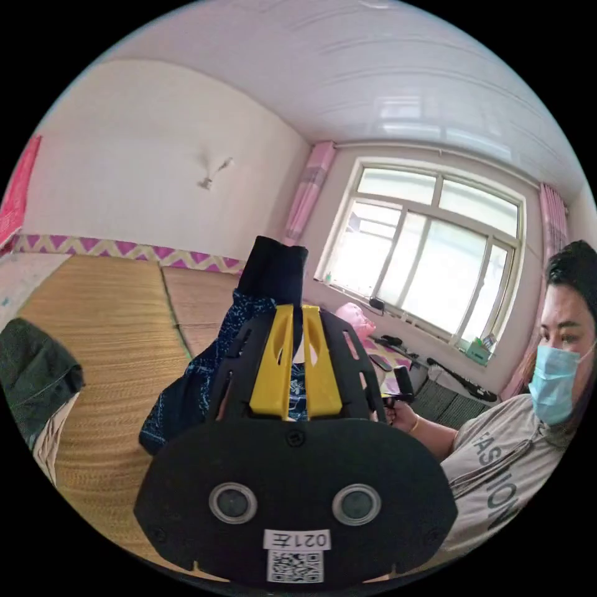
further back: the surface at (408,317) or the surface at (351,286) - The surface at (351,286)
camera range to the surface at (244,230) - 2.19 metres
distance camera to the surface at (326,260) - 2.30 metres
range to the surface at (329,212) - 2.18 metres
